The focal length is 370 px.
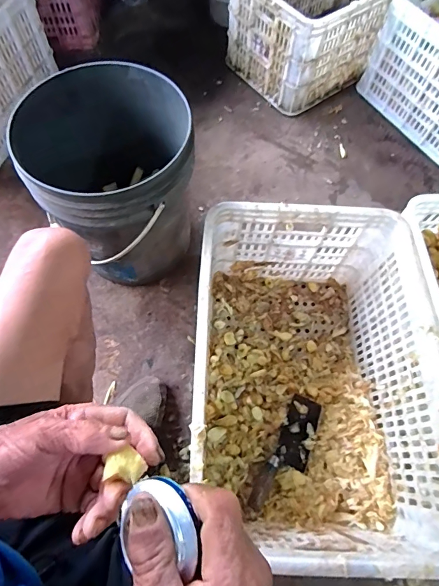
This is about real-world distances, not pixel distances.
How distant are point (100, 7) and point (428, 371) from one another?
1558 mm

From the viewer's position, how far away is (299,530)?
58.9 centimetres

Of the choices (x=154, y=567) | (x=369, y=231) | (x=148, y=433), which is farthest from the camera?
(x=369, y=231)

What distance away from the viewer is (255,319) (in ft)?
2.831

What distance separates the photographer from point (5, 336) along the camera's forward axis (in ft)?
1.469

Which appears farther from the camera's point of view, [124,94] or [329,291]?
[329,291]

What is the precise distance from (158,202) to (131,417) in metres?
0.383

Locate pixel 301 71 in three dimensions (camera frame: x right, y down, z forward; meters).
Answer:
(0.231, -0.623, 1.017)

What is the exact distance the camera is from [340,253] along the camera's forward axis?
79.4 centimetres

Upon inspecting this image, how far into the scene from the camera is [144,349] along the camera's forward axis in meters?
0.842

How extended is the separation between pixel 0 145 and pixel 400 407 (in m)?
1.170

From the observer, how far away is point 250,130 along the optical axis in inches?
43.95

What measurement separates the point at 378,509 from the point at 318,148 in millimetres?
916

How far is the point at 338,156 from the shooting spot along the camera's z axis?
1.096 metres

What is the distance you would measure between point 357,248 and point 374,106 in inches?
26.97

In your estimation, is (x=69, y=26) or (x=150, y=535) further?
(x=69, y=26)

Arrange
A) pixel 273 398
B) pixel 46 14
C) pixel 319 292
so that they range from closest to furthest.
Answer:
pixel 273 398 < pixel 319 292 < pixel 46 14

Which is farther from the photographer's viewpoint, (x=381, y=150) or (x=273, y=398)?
(x=381, y=150)

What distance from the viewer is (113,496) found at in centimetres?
28.6

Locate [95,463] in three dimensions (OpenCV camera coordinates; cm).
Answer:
(-10.3, 14.2, 32.1)

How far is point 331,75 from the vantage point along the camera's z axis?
1121 mm

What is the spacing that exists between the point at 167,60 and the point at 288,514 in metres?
1.447

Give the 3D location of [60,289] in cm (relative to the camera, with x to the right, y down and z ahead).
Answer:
(-20.2, -0.5, 47.4)
